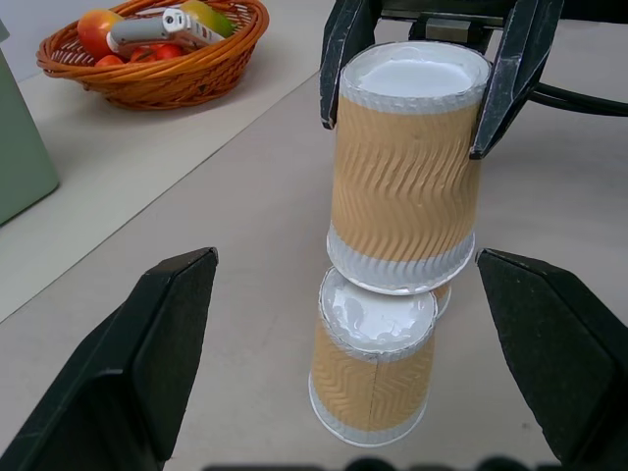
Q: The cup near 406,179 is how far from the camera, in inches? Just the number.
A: 4.9
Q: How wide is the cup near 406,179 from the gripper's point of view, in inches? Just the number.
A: 1.9
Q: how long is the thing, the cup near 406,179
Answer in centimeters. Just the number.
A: 9.2
